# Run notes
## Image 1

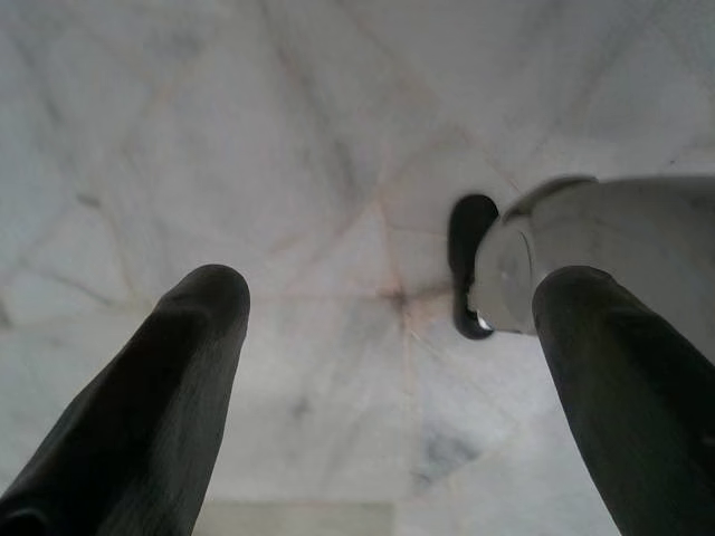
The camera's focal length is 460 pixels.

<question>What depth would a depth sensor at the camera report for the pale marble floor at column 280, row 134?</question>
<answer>59.8 cm.</answer>
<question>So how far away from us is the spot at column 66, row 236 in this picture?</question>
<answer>63.9 cm.</answer>
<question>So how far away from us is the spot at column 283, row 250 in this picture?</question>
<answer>62.4 cm.</answer>
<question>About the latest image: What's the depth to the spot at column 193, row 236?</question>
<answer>63.2 cm.</answer>
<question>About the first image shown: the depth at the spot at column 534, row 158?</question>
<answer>58.1 cm.</answer>
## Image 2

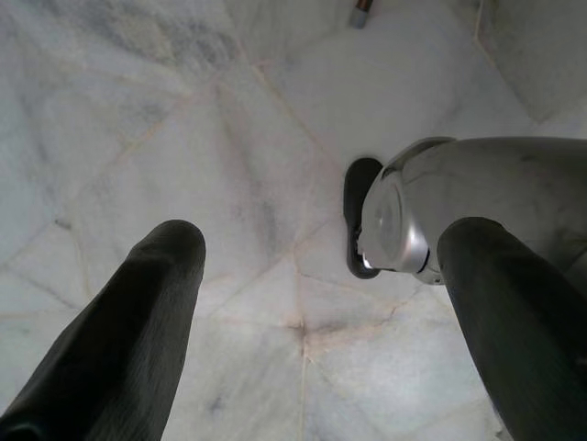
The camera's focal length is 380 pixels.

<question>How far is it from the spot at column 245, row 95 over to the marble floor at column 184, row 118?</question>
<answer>10.5 cm.</answer>
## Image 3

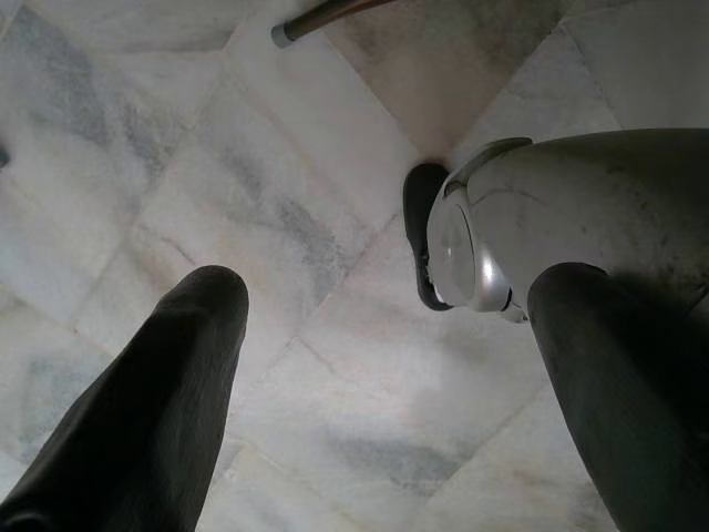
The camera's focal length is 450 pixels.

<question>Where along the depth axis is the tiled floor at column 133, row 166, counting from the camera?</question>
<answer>61.1 cm.</answer>
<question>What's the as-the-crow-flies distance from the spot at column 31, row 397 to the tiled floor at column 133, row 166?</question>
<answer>40.9 cm.</answer>
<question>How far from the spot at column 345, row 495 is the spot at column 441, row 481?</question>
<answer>15.1 cm.</answer>
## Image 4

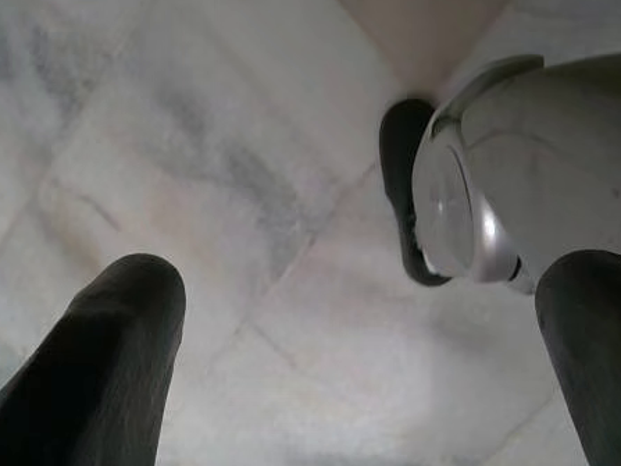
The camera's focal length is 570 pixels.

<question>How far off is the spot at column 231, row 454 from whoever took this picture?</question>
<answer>66.8 cm.</answer>
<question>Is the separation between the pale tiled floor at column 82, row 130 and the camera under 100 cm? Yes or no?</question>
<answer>Yes.</answer>
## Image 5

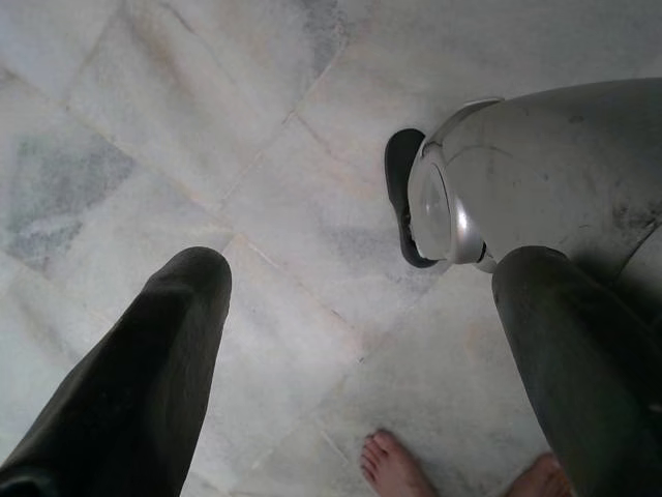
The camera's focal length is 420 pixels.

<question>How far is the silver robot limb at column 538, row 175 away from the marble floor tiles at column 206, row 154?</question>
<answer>54.9 cm.</answer>
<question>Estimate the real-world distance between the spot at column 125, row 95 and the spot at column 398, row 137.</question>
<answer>39.3 cm.</answer>
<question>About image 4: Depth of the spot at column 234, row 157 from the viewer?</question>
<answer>61.0 cm.</answer>
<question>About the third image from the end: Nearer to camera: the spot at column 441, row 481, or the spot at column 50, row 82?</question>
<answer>The spot at column 50, row 82.</answer>
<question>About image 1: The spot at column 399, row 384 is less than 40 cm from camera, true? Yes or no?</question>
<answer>No.</answer>
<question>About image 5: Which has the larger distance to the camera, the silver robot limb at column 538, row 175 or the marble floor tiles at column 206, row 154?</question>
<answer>The marble floor tiles.</answer>
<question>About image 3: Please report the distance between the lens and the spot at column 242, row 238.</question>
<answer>62.3 cm.</answer>
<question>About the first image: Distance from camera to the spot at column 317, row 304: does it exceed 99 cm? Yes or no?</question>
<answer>No.</answer>
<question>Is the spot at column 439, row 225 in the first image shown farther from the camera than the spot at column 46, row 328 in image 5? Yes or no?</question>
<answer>No.</answer>
